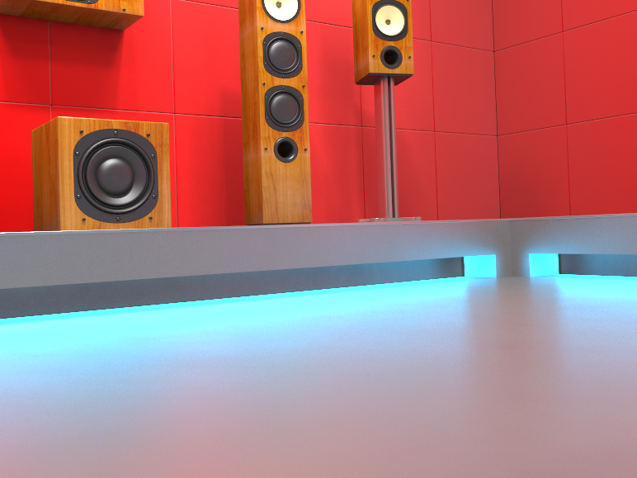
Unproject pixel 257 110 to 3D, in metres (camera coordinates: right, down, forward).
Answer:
(-0.24, -0.50, 2.83)

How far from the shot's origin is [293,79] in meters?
2.86

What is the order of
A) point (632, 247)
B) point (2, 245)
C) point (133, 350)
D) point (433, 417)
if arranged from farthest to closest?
point (632, 247)
point (2, 245)
point (133, 350)
point (433, 417)

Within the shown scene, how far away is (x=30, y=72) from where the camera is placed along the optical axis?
112 inches

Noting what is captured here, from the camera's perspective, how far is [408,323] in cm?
175

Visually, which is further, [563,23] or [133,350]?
[563,23]

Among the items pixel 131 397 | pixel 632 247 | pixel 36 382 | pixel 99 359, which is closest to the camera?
pixel 131 397

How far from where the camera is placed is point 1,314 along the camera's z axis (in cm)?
223

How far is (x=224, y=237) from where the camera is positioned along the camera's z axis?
2.41 metres

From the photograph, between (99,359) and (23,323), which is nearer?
(99,359)

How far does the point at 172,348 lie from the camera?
151 centimetres

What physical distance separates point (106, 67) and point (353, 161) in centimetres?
128

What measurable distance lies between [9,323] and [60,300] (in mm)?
234

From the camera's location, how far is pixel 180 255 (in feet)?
7.63

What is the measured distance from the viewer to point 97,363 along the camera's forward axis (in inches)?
53.8

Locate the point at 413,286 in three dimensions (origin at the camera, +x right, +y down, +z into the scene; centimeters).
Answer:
(37, 18, 284)

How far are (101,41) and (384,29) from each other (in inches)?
46.2

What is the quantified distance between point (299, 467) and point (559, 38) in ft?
11.9

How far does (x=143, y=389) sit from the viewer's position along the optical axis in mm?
1120

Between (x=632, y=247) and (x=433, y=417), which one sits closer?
(x=433, y=417)

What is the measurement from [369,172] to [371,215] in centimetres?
22

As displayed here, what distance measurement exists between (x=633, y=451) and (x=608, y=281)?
2.11 m

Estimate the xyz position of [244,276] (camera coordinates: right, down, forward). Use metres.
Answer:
(-0.27, 0.14, 2.67)
